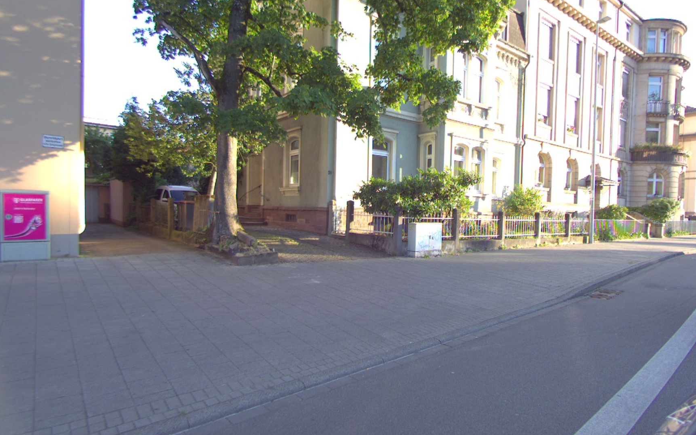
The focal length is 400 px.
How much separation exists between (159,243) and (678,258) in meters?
17.5

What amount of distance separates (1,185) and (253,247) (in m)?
4.95

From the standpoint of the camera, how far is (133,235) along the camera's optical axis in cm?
1517

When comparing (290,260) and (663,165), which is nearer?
(290,260)

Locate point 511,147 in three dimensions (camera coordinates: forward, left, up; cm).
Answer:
(2116, -868, 357)

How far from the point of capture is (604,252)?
14.2 m

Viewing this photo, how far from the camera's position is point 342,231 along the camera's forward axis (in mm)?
14500

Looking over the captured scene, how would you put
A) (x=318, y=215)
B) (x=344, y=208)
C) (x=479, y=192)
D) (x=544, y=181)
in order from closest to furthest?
(x=344, y=208) < (x=318, y=215) < (x=479, y=192) < (x=544, y=181)

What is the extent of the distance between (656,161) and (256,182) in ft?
100

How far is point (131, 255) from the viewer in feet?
29.8

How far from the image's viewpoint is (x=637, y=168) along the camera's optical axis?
103 feet

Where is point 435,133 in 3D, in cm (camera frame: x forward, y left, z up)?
(1625, -356, 329)

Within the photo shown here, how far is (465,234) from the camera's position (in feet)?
44.0

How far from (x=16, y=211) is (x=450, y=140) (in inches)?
542

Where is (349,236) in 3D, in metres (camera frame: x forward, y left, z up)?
(13.27, -0.05, -0.62)

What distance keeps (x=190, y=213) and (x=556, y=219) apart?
14.6 metres

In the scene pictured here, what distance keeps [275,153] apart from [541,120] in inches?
610

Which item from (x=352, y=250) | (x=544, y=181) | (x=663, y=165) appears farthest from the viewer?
(x=663, y=165)

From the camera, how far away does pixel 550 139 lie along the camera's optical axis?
23.2m

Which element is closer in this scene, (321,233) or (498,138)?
(321,233)

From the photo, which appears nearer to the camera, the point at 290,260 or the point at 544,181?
the point at 290,260

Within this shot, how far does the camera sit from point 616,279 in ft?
31.8

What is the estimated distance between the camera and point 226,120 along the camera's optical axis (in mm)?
8762
